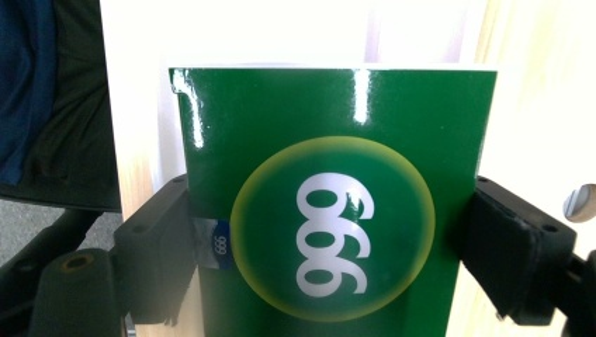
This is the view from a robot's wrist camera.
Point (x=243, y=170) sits 77 millimeters from the camera.
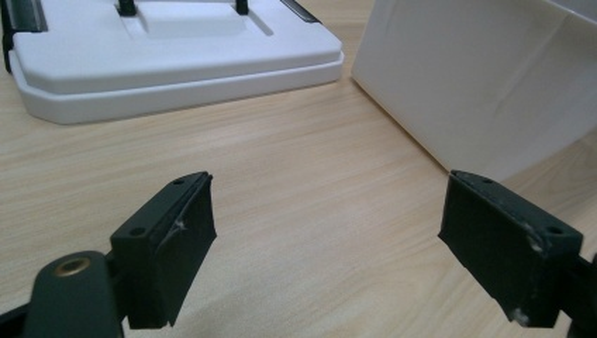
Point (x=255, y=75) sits 251 millimeters from the camera.
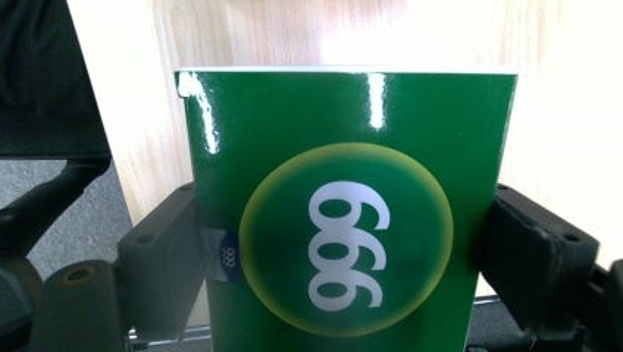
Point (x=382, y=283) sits 83 millimeters from the camera.
